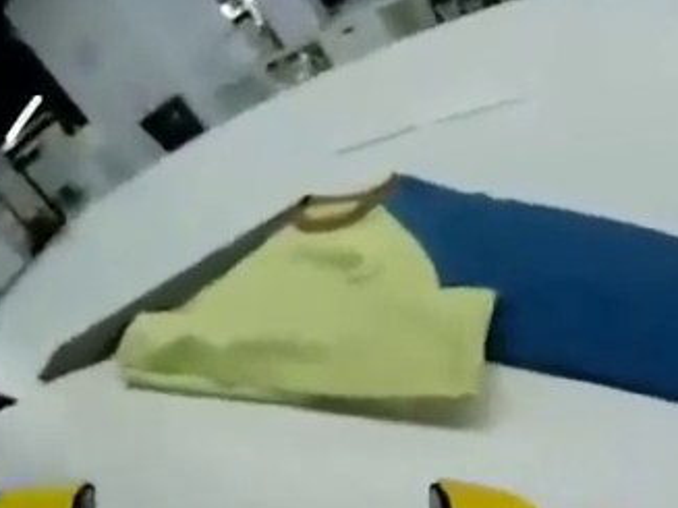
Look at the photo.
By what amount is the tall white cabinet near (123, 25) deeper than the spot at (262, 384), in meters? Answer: about 2.23 m
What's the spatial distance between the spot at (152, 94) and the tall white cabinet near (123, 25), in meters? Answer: about 0.57 m
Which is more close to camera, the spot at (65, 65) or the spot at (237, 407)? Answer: the spot at (237, 407)
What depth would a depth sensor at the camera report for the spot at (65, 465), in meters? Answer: about 0.35 m
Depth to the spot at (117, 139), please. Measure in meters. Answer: about 3.17 m
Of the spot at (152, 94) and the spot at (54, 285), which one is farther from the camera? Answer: the spot at (152, 94)
